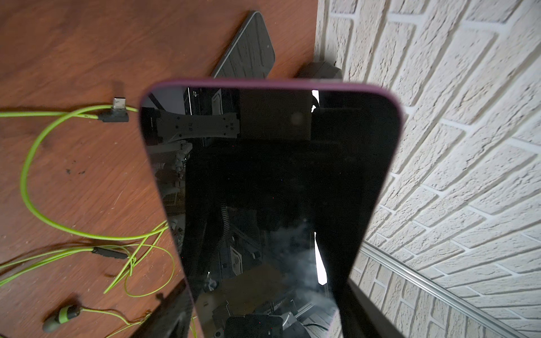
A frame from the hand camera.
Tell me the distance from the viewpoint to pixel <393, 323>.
The camera is separated from pixel <393, 323> by 65.4 cm.
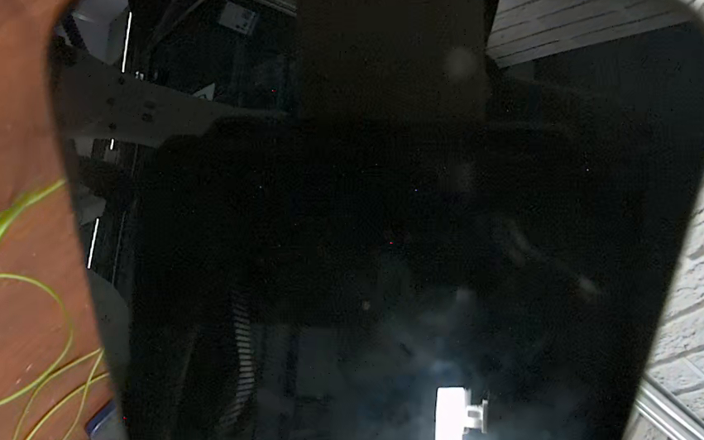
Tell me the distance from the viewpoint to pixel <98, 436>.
The camera is separated from pixel <98, 436> by 39.8 cm.
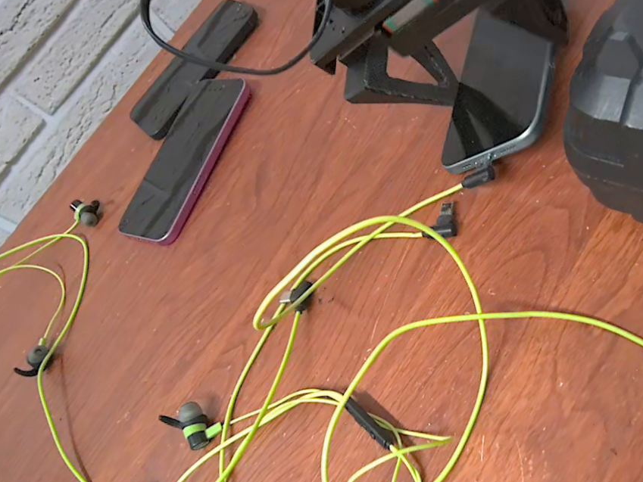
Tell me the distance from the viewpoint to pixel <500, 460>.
The camera is separated from pixel <500, 460> by 20.1 cm.
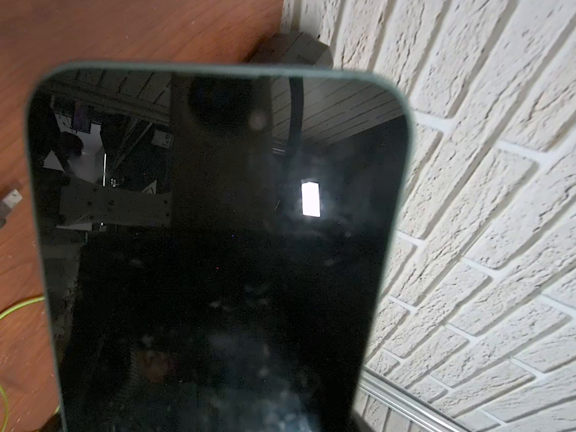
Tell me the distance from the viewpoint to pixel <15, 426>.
The camera is separated from pixel <15, 426> by 22.6 cm.
